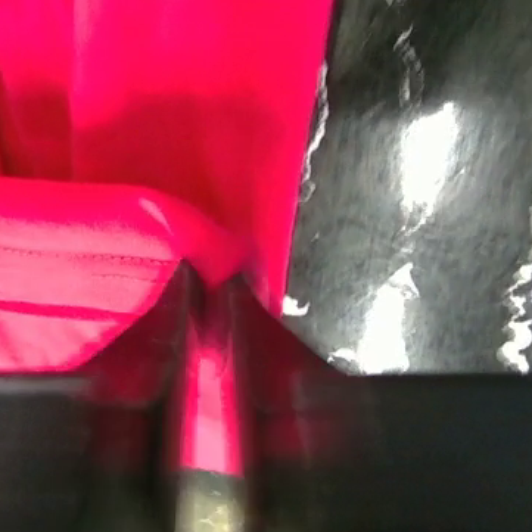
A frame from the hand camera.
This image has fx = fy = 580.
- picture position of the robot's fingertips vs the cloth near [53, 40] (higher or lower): lower
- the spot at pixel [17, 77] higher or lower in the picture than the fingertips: higher
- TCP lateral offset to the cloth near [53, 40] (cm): 4.5 to the left
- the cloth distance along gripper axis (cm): 6.1
